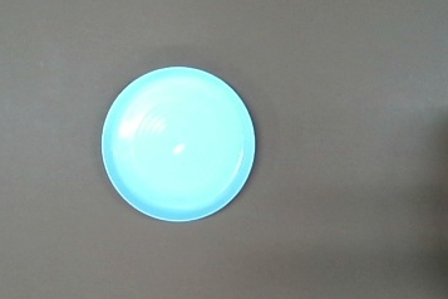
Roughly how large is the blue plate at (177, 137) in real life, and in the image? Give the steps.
Real span ≈ 18.5 cm
Edges: (178, 67), (178, 220)
Apparent span = 220 - 67 = 153 px
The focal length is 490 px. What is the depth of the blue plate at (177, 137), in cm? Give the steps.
Depth = focal length × real span / apparent span = 490 × 18.5 / 153 = 59.2 cm
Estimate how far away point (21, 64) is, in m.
0.604
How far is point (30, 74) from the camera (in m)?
0.605
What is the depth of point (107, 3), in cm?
59.4
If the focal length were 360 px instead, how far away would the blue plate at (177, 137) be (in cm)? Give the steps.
Depth = focal length × real span / apparent span = 360 × 18.5 / 153 = 43.5 cm
